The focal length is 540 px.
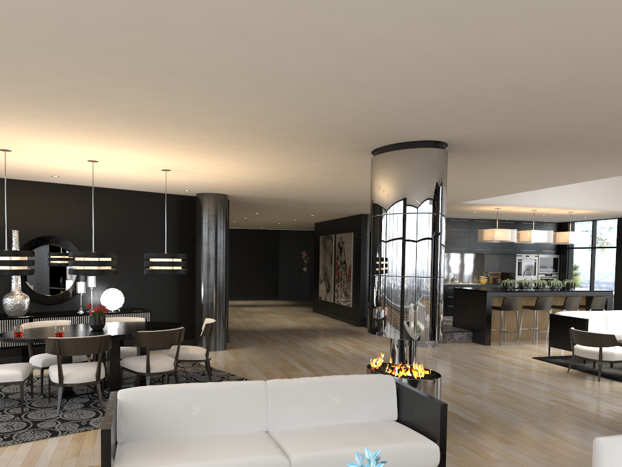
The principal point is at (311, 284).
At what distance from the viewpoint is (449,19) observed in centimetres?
243

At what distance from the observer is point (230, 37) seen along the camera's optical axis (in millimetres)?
2670

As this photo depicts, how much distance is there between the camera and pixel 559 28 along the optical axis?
2514mm

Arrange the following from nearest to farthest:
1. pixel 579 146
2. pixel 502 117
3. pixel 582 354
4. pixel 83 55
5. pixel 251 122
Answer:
1. pixel 83 55
2. pixel 502 117
3. pixel 251 122
4. pixel 579 146
5. pixel 582 354

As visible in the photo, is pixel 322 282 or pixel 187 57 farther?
pixel 322 282

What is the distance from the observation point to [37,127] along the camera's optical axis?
463 cm

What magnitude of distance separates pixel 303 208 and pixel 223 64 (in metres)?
8.85

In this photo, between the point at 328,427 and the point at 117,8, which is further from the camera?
the point at 328,427

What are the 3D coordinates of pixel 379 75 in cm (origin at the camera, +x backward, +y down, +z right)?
(-318, -124, 41)

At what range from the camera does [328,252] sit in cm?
1514

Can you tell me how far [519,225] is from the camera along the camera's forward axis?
560 inches

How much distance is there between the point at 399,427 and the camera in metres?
3.67

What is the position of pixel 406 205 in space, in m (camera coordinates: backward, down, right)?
(-4.99, -0.74, 0.88)

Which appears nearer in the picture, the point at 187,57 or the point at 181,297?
the point at 187,57

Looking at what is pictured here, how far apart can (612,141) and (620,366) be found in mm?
4901

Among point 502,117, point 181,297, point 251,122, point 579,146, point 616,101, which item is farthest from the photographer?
point 181,297

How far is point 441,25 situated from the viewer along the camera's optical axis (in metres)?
2.49

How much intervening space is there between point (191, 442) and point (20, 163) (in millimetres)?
4872

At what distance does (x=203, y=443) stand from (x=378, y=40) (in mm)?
2476

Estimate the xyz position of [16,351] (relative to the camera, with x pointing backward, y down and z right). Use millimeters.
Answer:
(-7980, 984, -4380)

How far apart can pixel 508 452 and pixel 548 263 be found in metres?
11.2

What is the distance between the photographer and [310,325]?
13142mm

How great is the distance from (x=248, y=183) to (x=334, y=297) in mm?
7241
